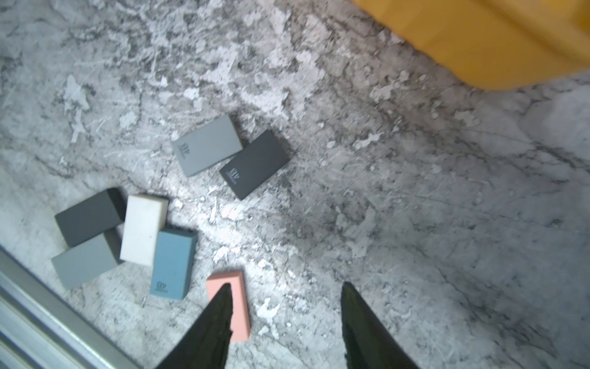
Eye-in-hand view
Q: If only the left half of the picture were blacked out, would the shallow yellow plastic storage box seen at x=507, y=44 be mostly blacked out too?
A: no
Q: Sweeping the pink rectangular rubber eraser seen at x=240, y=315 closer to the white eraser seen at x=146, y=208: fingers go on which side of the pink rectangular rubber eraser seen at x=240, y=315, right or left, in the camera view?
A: right
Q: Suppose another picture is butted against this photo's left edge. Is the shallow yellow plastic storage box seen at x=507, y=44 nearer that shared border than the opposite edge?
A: no
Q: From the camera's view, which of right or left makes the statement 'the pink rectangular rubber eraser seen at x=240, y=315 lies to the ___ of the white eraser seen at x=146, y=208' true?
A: right
